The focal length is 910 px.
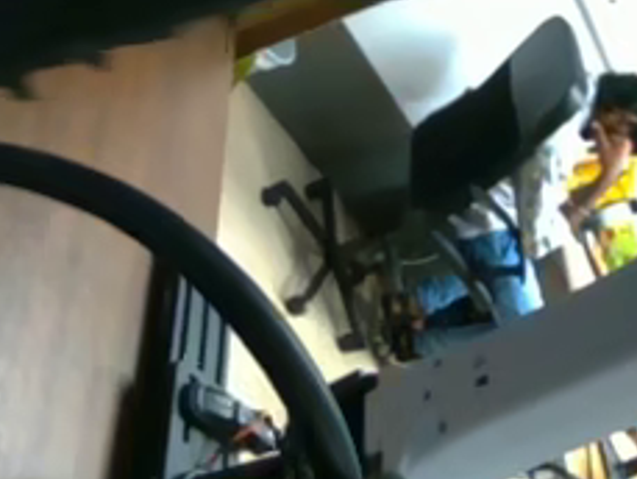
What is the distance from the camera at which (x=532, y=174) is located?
8.311 feet

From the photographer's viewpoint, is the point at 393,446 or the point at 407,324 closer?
the point at 393,446

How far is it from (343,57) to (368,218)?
723mm

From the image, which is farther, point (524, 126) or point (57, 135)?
point (524, 126)

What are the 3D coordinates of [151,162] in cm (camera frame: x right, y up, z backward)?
(-11.9, 5.6, -65.6)

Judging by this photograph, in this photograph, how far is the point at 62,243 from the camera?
53.7 centimetres

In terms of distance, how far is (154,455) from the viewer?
1.719ft

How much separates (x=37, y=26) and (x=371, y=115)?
309.6cm

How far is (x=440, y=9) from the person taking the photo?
2.924 meters

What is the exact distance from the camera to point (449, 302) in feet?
9.790

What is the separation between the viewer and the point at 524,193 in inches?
100.85

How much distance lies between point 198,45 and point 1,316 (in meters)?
0.384

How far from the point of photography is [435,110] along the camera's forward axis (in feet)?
9.592

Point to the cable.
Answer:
(1, 162)

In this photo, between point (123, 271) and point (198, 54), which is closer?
point (123, 271)

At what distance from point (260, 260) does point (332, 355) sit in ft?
1.502

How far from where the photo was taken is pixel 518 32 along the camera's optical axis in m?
2.960

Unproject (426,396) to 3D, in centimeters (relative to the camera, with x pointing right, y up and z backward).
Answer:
(5.1, -7.2, -41.9)
